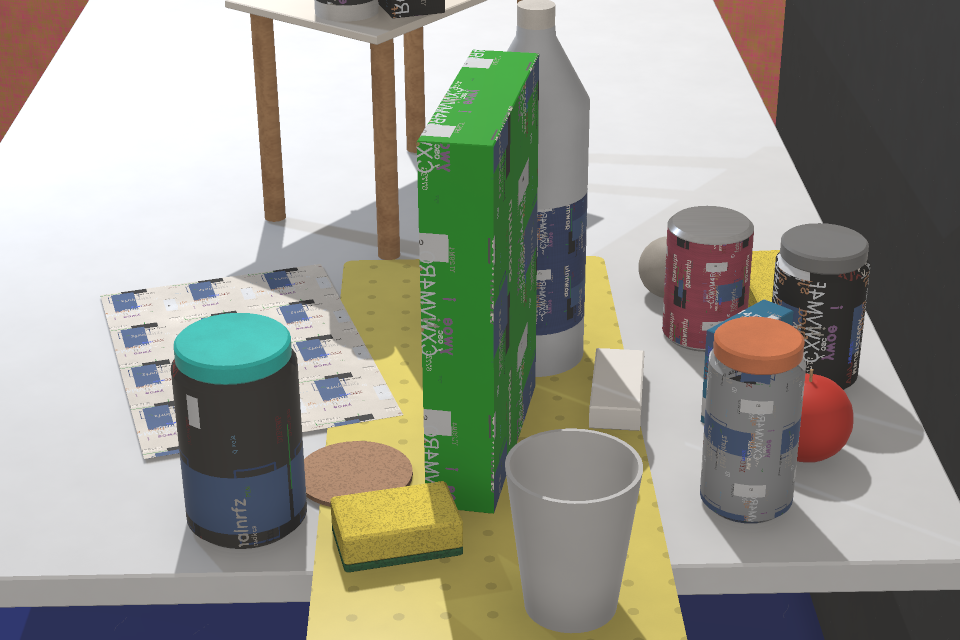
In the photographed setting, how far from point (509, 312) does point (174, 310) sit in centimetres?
42.5

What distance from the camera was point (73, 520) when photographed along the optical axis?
1232 mm

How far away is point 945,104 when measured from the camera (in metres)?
1.896

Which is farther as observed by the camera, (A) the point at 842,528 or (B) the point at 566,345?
(B) the point at 566,345

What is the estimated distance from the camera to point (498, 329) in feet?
3.868

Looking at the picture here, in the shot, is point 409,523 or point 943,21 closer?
point 409,523

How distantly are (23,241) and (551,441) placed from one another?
2.485 ft

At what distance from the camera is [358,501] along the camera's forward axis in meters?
1.194

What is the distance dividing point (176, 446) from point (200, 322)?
17.0 cm

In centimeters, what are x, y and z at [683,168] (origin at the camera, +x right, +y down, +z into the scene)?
(22.2, -16.6, 182.0)

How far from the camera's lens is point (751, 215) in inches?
67.27

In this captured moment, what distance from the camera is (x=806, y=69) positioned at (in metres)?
2.626

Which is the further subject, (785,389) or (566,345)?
(566,345)

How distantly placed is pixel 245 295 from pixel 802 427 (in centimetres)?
55.5

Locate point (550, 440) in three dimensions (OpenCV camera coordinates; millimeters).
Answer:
(47, 81, 1120)

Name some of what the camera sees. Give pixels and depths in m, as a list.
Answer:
- coaster (354, 470): 1.277 m
- can (705, 272): 1.414 m

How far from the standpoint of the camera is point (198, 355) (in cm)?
114.1

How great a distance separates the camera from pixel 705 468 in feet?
4.016
